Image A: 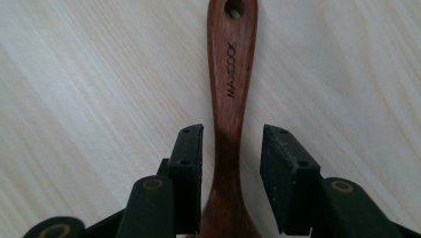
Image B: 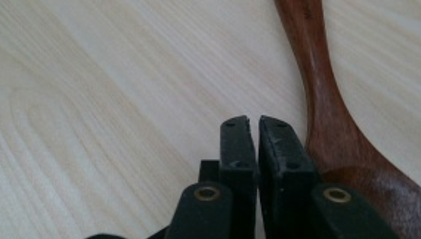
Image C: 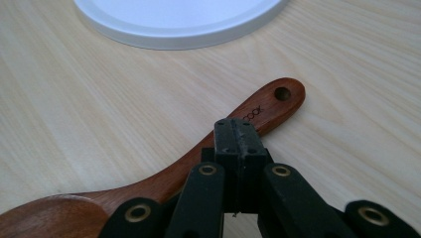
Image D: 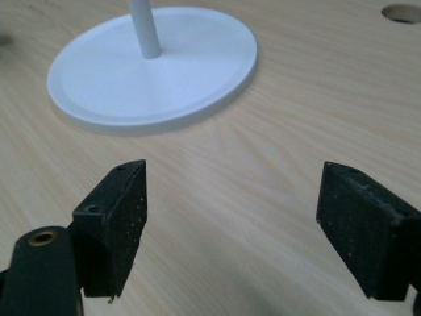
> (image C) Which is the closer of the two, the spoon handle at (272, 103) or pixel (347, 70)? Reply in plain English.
Should be the spoon handle at (272, 103).
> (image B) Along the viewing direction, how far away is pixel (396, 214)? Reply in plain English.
Approximately 3.5 in.
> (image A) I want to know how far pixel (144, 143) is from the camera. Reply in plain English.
Maybe 5.3 in.
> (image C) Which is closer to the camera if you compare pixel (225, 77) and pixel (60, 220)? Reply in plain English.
Pretty sure it's pixel (60, 220).
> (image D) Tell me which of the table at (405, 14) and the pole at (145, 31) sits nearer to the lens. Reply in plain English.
Closer: the pole
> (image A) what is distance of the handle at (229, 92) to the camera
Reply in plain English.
It's roughly 4.5 in from the lens.
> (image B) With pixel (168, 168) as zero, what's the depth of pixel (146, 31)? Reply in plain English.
About 1.1 in further away.
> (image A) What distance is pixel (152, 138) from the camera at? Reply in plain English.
5.3 in from the camera.
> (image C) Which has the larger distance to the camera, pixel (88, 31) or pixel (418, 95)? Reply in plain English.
Pixel (88, 31) is farther.
